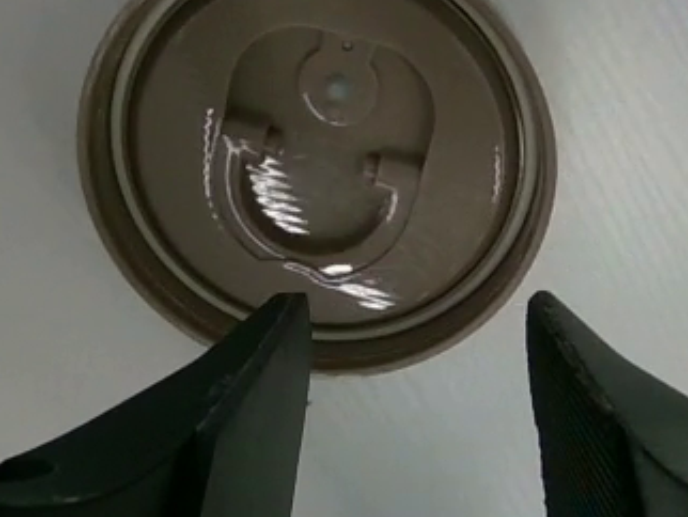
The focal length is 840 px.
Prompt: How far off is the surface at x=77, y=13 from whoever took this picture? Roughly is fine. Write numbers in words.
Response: twenty-one centimetres

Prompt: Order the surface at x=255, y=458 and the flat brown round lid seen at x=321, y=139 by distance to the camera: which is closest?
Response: the surface at x=255, y=458

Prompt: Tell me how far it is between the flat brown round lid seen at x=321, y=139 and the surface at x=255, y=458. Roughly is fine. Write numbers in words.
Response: twelve centimetres

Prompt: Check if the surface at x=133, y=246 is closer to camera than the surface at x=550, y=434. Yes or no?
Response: no

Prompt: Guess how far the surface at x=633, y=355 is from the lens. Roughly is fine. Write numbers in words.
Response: twenty-three centimetres

